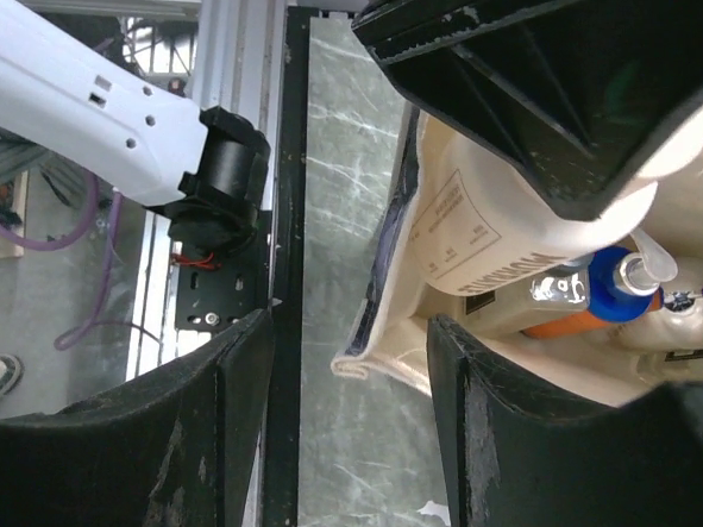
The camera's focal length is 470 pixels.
Looking through the camera, the spot at pixel [577, 49] is about 3.3 inches away.
By my estimate, the spot at pixel [581, 204] is 4.9 inches from the camera.
In the real scene, the spot at pixel [368, 130] and the spot at pixel [489, 318] are separated by 9.5 inches, point to point.
distance from the spot at pixel [169, 494] to the spot at pixel [258, 411] is roughly 2.3 inches
Measured from the camera, the closer of the spot at pixel [258, 411] and the spot at pixel [169, 494] is the spot at pixel [169, 494].
The depth of the spot at pixel [246, 142] is 12.9 inches.
The camera sees the spot at pixel [368, 130] at a depth of 19.2 inches.
